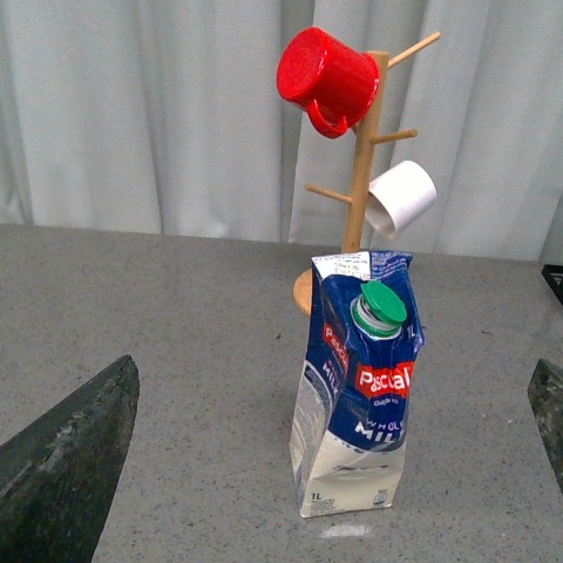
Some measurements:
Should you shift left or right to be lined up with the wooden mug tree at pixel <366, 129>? Right.
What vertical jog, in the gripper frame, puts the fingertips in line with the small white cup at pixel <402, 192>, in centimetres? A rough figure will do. Down by 10 cm.
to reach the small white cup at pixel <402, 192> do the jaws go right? Yes.
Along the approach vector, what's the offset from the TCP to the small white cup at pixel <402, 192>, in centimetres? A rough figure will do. 42 cm.
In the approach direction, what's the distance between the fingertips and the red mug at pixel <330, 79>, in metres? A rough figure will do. 0.36 m.
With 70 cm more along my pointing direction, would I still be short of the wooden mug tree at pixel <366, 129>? No.
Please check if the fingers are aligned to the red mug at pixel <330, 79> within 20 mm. No.
